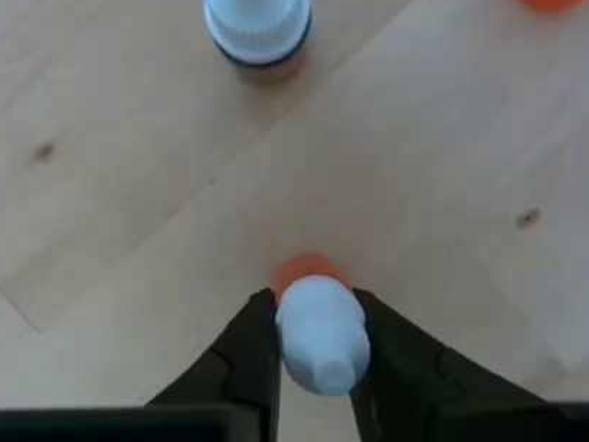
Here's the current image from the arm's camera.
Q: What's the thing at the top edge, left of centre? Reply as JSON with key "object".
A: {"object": "bottle with a white cap"}
Q: Can I get the width of the white cap near (320, 328)?
A: About 1.5 centimeters across.
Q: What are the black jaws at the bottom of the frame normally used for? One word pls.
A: Gripping
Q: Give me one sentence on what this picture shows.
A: Black gripper fingers are around an item with a white tapered top and an orange part, over a pale wooden surface, with a white-capped bottle at the top and a bit of something orange in the top right corner.
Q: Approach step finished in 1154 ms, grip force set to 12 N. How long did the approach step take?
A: The approach step took 1154 ms.
